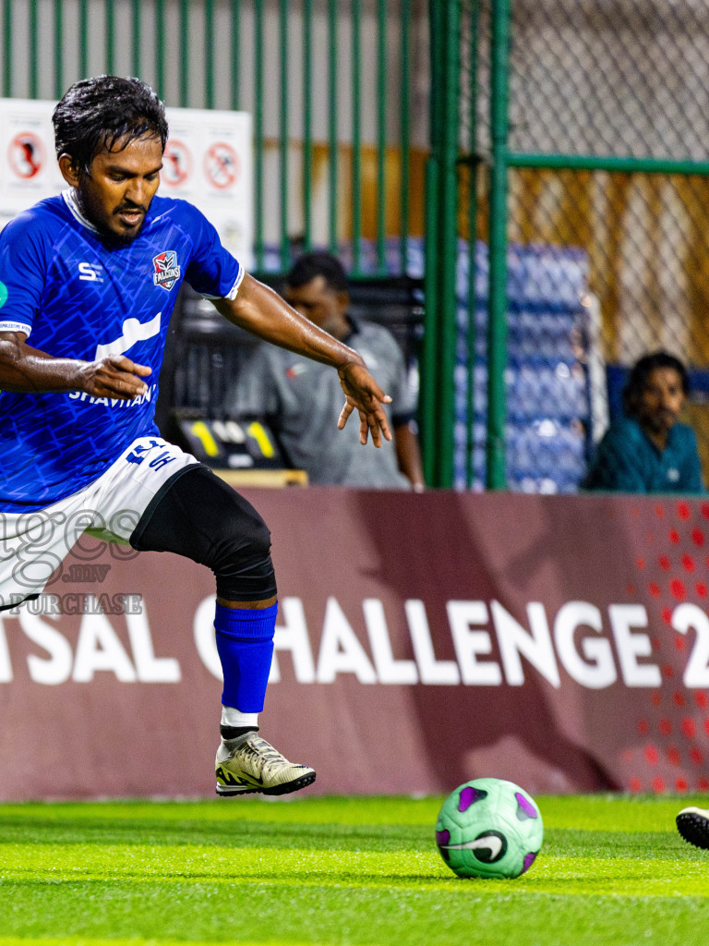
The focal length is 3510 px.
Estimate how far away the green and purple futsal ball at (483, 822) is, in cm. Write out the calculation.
Opposite edges: (435, 828), (544, 828)
Real size: about 28.1 cm
Apparent size = 544 - 435 = 109 px
Depth = focal length * real size / apparent size = 3510 * 28.1 / 109 = 904.9 cm
